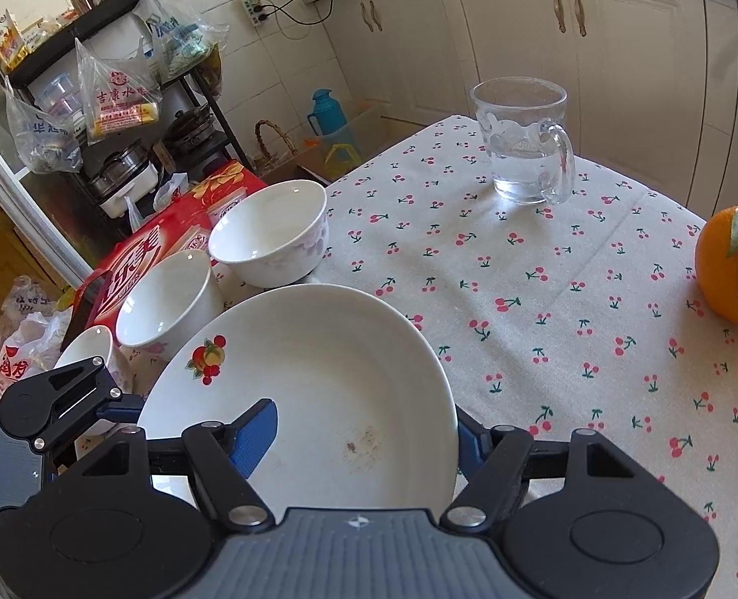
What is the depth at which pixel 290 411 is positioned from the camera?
160mm

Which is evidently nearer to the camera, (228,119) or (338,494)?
(338,494)

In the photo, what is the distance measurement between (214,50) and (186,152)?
18.00 inches

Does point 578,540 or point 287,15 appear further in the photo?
point 287,15

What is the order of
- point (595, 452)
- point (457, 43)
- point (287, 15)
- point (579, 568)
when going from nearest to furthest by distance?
point (579, 568)
point (595, 452)
point (457, 43)
point (287, 15)

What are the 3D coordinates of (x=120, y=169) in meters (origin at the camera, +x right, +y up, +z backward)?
(-0.826, 0.454, -0.982)

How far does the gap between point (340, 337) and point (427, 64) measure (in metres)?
1.383

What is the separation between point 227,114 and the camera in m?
1.429

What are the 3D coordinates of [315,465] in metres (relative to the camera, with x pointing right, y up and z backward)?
(-0.022, -0.069, -0.142)

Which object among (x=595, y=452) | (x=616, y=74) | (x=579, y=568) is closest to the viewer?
(x=579, y=568)

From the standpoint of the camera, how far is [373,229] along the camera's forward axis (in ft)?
1.084

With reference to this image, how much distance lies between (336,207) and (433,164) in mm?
114

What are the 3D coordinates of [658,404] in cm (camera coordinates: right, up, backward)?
(17.2, -5.8, -16.2)

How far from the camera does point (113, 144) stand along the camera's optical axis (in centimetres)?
115.0

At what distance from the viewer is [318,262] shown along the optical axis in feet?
1.013

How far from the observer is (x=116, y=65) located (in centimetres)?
77.8

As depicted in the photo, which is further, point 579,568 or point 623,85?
point 623,85

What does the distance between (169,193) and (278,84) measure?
0.909 metres

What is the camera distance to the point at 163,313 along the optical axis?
320 mm

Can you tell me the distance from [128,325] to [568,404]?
13.73 inches

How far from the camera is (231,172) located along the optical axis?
0.605 metres

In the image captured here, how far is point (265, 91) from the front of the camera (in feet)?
4.810

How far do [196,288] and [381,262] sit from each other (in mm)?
171
